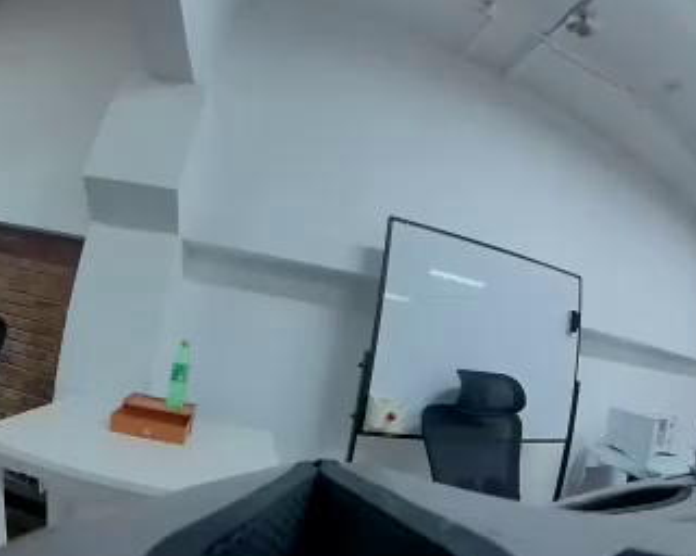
Between point (470, 137) and the whiteboard near (477, 344), how far is it (m)? Digits only.
1.20
Out of point (83, 77) and the green bottle near (179, 376), which is closer in?
green bottle near (179, 376)
Tell me the distance from the viewpoint to the whiteboard near (477, 344). (Unit: m) Digits only.
1.42
How far is point (510, 190) from where the picture was taken (m)? Digits only.
1.85
What's the distance from my viewpoint to point (40, 246) (m)? Digits only.
1.19
